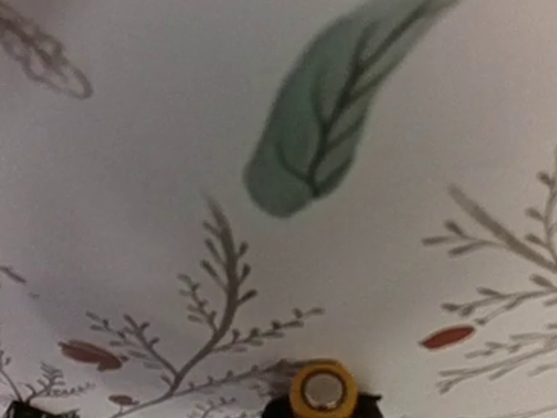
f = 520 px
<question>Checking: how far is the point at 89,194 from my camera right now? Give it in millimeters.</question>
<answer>In camera coordinates, the point at 89,194 has a depth of 51mm.</answer>
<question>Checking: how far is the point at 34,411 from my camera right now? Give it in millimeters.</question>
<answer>In camera coordinates, the point at 34,411 has a depth of 124mm.</answer>
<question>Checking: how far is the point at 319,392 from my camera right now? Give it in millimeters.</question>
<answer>In camera coordinates, the point at 319,392 has a depth of 84mm.</answer>
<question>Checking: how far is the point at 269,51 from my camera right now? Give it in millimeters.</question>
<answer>In camera coordinates, the point at 269,51 has a depth of 37mm.</answer>
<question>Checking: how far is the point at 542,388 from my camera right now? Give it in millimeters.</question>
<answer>In camera coordinates, the point at 542,388 has a depth of 92mm.</answer>
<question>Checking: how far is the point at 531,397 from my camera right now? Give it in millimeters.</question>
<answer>In camera coordinates, the point at 531,397 has a depth of 96mm.</answer>
